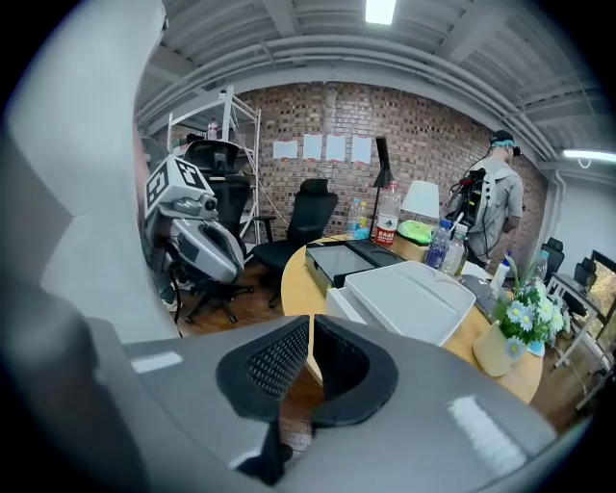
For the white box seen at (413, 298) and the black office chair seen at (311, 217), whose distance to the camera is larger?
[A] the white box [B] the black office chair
B
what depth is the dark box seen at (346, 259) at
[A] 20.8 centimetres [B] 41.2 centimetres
B
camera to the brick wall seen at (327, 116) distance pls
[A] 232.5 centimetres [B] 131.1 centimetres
B
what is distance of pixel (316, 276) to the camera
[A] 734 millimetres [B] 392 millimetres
B
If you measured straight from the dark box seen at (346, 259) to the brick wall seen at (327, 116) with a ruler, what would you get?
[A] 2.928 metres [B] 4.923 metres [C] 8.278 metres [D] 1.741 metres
D
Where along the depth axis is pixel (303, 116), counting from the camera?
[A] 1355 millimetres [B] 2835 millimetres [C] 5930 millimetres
A
